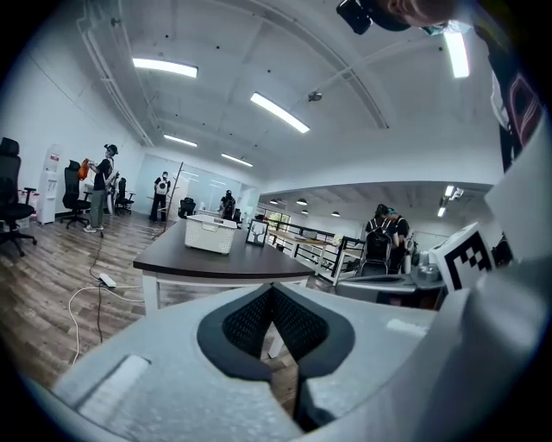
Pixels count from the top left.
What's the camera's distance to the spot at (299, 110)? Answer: 257.3 centimeters
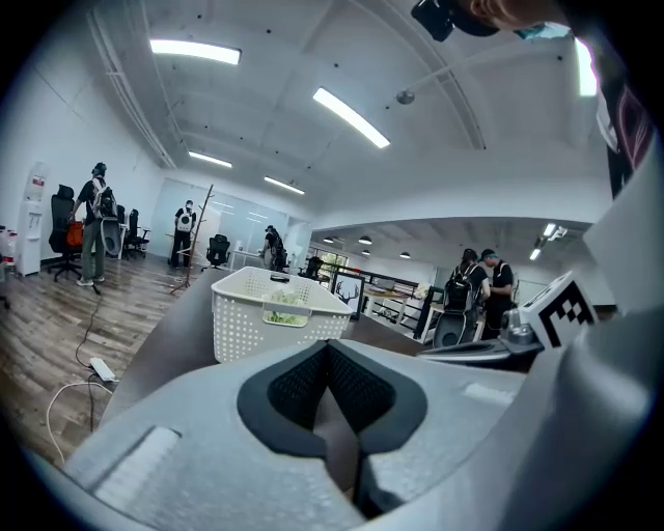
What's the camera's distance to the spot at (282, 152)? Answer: 386.9 centimeters
